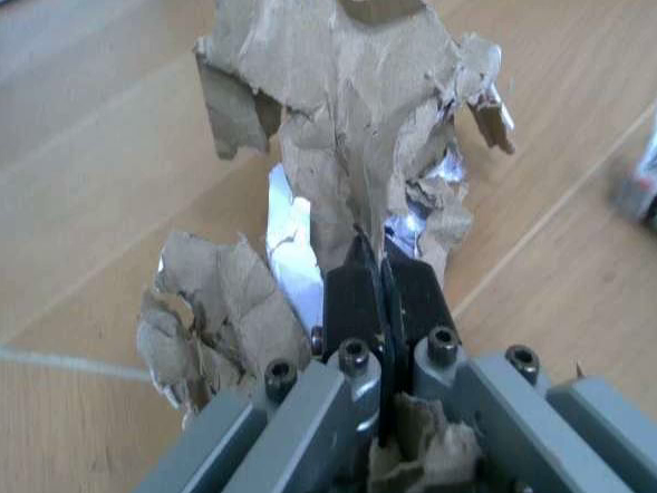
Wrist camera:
point (x=615, y=13) to the crumpled brown wrapper seen at (x=348, y=138) straight line: 20.8 cm
sensor-to-point (x=73, y=345) distance: 18.2 cm
